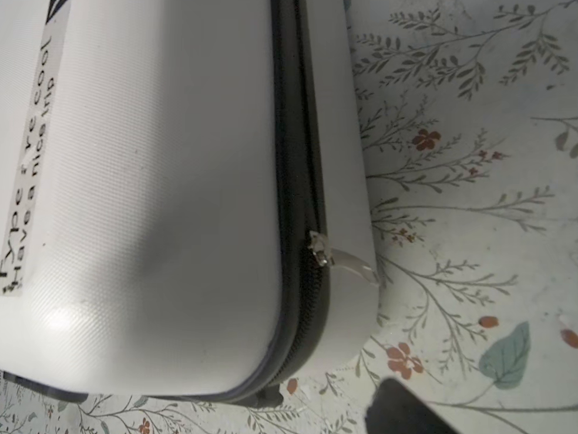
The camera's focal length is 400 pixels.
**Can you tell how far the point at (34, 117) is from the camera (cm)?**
14.4 cm.

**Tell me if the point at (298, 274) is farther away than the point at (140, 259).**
Yes.

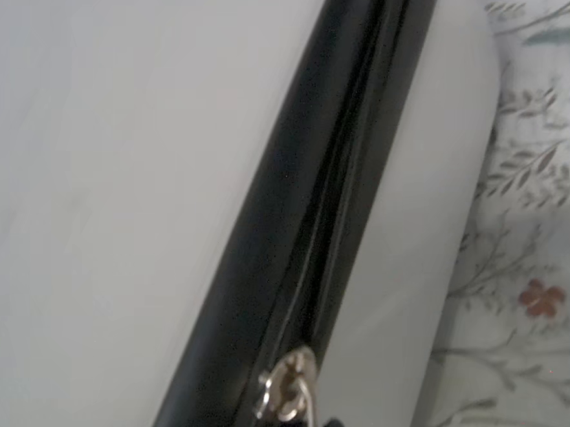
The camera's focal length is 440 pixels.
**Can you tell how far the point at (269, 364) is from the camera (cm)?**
9.0 cm.

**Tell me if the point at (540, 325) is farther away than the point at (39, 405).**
Yes.

